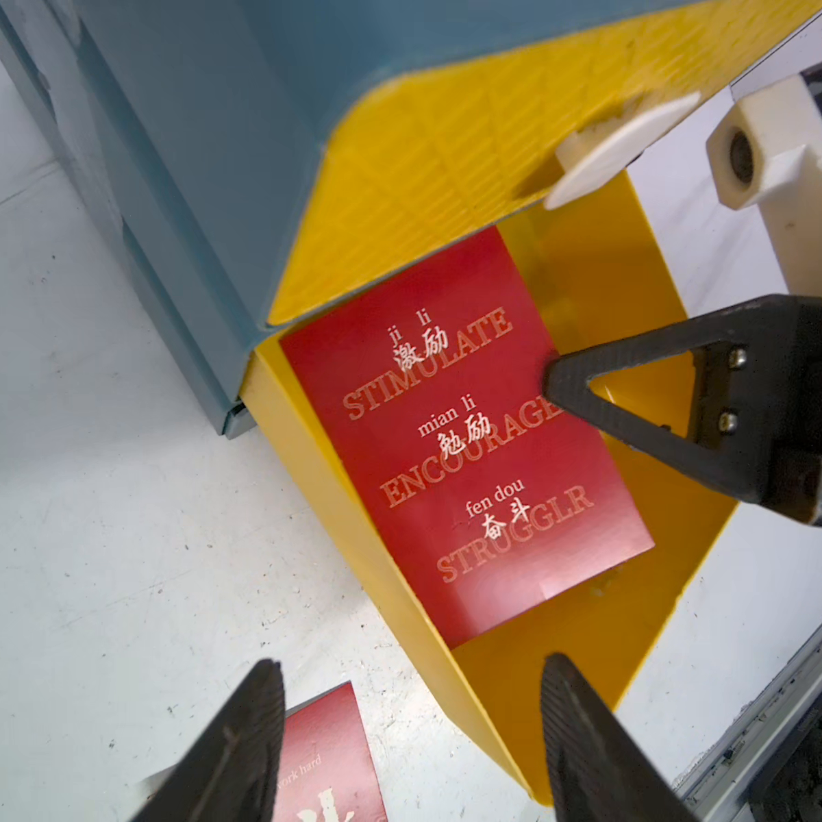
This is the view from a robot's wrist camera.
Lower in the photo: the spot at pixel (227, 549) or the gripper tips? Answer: The gripper tips are lower in the photo.
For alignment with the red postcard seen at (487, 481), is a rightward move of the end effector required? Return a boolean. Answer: true
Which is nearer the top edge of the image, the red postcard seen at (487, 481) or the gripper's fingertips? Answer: The red postcard seen at (487, 481) is closer to the top edge than the gripper's fingertips.
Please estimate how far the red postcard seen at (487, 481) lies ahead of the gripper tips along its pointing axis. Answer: About 9.5 centimeters, forward only.
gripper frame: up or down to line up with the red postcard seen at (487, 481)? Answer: Move the gripper down.
